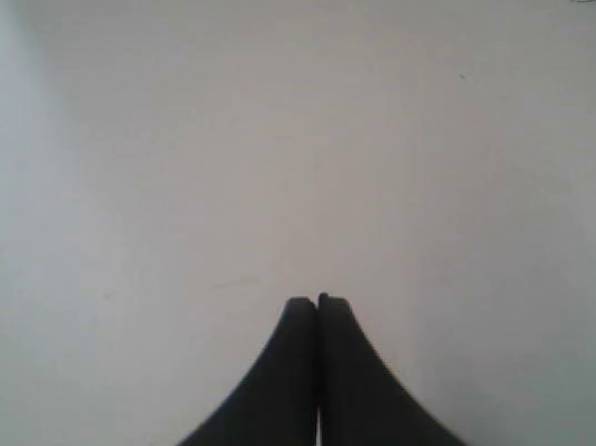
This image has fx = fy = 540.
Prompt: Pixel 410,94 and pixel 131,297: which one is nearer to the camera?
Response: pixel 131,297

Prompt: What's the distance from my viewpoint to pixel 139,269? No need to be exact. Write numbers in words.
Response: thirty centimetres

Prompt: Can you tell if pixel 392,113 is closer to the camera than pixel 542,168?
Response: no

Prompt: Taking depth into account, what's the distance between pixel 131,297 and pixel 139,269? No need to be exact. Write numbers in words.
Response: two centimetres

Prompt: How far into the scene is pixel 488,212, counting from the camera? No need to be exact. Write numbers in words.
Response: thirty centimetres

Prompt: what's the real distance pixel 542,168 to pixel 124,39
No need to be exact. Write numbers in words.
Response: thirty-seven centimetres

